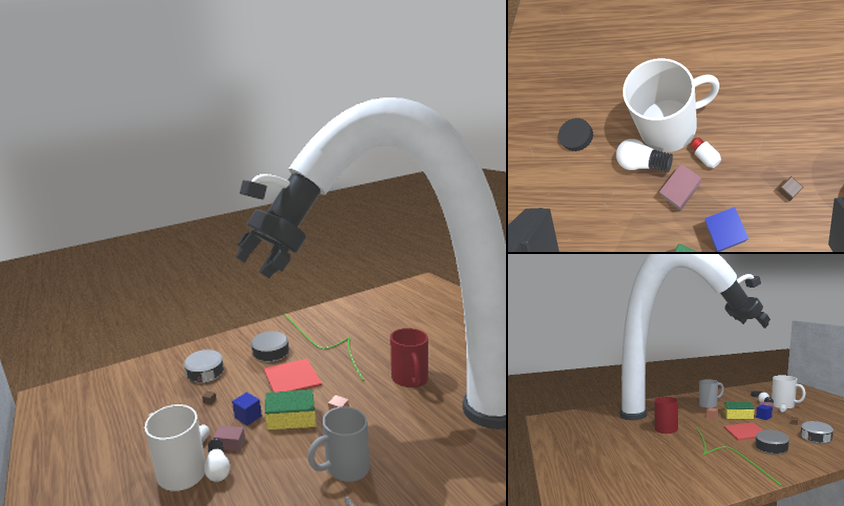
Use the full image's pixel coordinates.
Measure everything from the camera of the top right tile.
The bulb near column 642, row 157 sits 0.41m from the camera.
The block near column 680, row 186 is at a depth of 0.40m.
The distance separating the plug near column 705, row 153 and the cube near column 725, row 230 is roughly 0.10m.
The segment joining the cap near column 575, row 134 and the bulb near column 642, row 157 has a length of 0.11m.
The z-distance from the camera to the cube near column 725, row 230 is 0.36m.
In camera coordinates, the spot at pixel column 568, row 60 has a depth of 0.53m.
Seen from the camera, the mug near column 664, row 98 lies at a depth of 0.47m.
